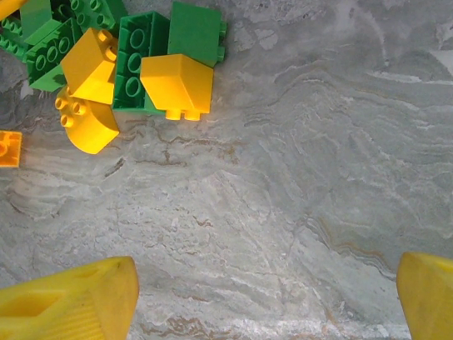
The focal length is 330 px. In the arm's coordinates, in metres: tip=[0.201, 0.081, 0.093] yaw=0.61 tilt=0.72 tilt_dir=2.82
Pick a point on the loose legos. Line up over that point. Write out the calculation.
Loose legos: pixel (142, 47)
Spot straight below the gripper: (341, 232)
Offset right in the image ≈ -0.117 m
Offset up in the image ≈ 0.115 m
Image right, in the arm's axes = (cos(yaw), sin(yaw)) = (cos(0.61), sin(0.61)) = (0.820, 0.573)
Image up, in the arm's axes = (-sin(yaw), cos(yaw)) = (-0.573, 0.820)
Move = offset right * image right + offset up * image up = -0.117 * (0.820, 0.573) + 0.115 * (-0.573, 0.820) = (-0.162, 0.027) m
Target = tip + move = (0.201, 0.081) + (-0.162, 0.027) = (0.039, 0.108) m
Distance to move = sqrt((-0.162)^2 + 0.027^2) = 0.164 m
Lined up already (within 0.02 m)? 0.164 >= 0.02, so no
